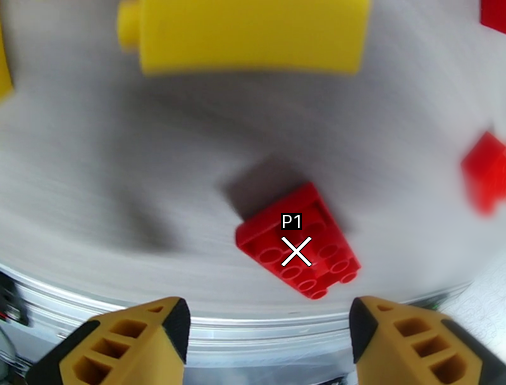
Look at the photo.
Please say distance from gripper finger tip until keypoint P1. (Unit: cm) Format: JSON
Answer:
{"answer_cm": 2.8}
